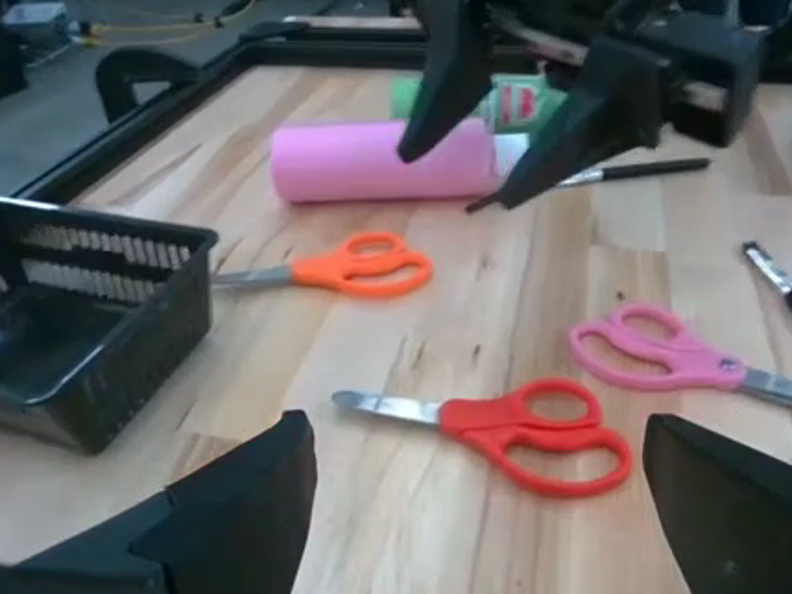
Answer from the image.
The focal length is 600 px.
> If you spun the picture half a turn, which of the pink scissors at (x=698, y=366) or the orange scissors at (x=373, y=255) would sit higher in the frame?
the pink scissors
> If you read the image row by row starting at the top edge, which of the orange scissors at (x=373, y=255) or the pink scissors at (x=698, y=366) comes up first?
the orange scissors
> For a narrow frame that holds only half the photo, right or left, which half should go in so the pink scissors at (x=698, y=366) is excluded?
left
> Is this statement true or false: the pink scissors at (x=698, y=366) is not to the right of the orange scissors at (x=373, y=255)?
false
